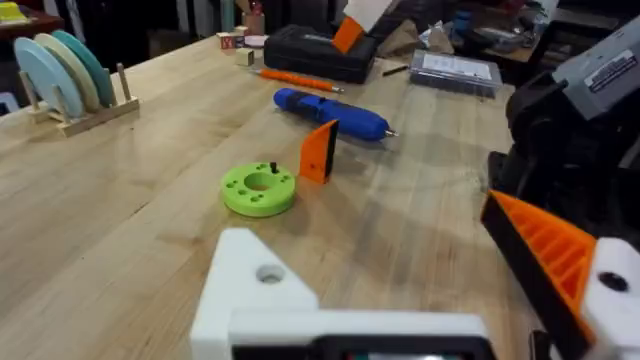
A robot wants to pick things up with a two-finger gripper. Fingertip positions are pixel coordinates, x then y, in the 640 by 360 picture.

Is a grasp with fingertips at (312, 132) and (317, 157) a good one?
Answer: Yes

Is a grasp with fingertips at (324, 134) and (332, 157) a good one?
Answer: Yes

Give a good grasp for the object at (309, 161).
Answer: [[299, 141], [342, 144]]

